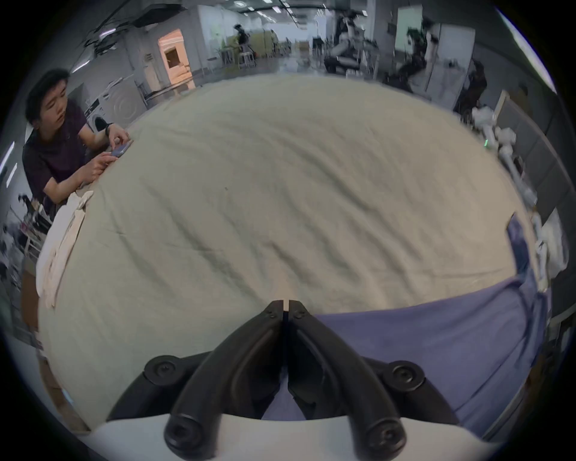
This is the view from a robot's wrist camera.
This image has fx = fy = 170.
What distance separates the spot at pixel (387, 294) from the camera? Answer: From where the picture was taken, the spot at pixel (387, 294) is about 11.5 cm away.
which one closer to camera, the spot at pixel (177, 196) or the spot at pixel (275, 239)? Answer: Comparing the spot at pixel (177, 196) and the spot at pixel (275, 239), the smaller distance from the camera belongs to the spot at pixel (275, 239).
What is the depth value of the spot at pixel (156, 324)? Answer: The spot at pixel (156, 324) appears at a camera distance of 10.2 cm.
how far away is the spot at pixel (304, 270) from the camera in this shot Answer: The spot at pixel (304, 270) sits 12.7 cm from the camera.
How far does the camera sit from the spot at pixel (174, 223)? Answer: The distance from the camera to the spot at pixel (174, 223) comes out to 15.0 cm.
